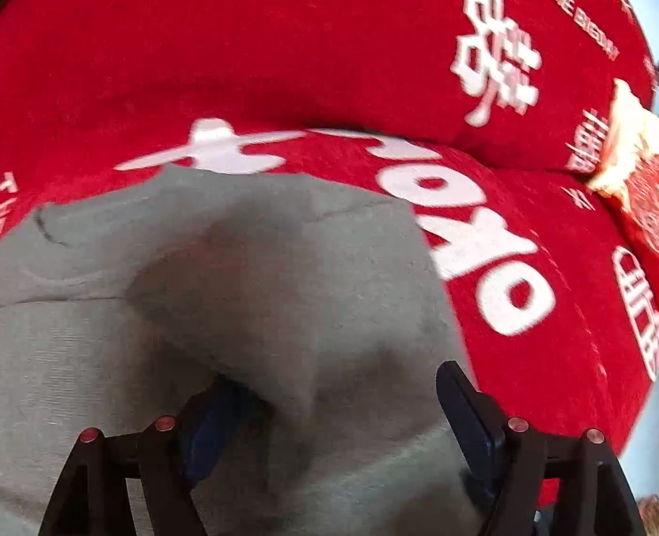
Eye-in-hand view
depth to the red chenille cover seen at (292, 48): 18 centimeters
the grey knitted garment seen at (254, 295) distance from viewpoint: 15 centimeters
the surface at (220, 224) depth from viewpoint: 18 centimeters
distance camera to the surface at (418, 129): 30 centimeters
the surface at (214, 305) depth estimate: 14 centimeters
